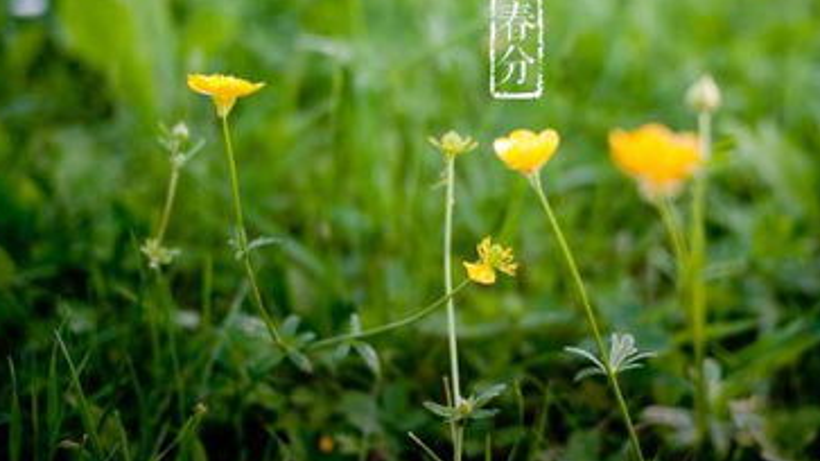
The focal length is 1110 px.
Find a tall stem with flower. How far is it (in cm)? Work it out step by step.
Pixel: (663, 186)
Endpoints: (690, 91), (703, 444)
Size in the image = √((703 - 690)² + (444 - 91)²) = 353 px
True size ≈ 9.3 cm
Distance from the camera = focal length × true size / size in the image = 1110 × 9.3 / 353 = 29.2 cm
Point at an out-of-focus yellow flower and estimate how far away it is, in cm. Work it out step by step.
Pixel: (656, 157)
Endpoints: (608, 143), (696, 168)
Size in the image = √((696 - 608)² + (168 - 143)²) = 91 px
True size ≈ 2.4 cm
Distance from the camera = focal length × true size / size in the image = 1110 × 2.4 / 91 = 29.3 cm
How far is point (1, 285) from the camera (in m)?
0.422
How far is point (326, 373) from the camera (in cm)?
42.3
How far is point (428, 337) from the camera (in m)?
0.444
